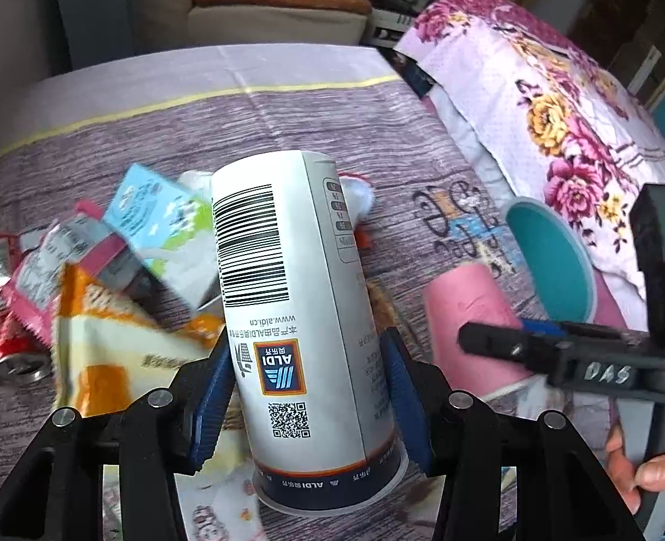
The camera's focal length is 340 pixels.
Q1. Give me the range from the camera to the surface at <265, 57>. Use inches.
A1. 14.8

Q2. Need depth of the surface at <485, 253> from the camera. Use inches.
A2. 12.3

Q3. depth of the surface at <274, 241>
Use inches.
A3. 3.4

